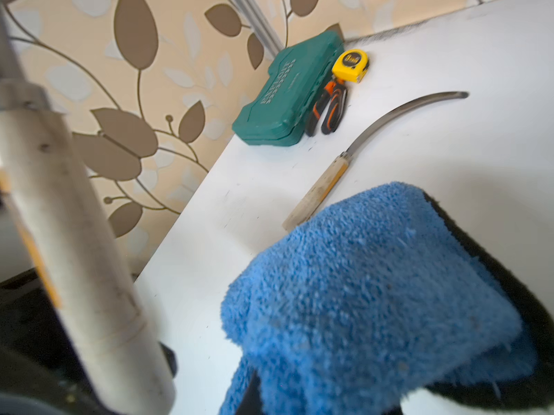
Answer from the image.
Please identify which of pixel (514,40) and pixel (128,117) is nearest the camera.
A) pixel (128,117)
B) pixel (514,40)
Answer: B) pixel (514,40)
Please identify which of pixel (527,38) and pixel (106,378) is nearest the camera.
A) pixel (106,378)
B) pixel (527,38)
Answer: A) pixel (106,378)
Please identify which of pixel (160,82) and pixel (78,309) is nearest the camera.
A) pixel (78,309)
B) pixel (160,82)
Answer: A) pixel (78,309)
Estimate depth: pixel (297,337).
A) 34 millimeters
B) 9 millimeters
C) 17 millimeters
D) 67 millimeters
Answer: D) 67 millimeters
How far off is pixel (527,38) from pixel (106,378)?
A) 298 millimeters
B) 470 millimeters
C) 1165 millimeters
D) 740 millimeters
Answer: B) 470 millimeters
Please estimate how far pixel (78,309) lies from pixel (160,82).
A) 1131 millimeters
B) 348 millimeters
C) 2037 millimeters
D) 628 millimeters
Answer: D) 628 millimeters
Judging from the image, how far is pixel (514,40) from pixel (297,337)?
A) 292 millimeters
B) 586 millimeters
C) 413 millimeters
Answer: C) 413 millimeters
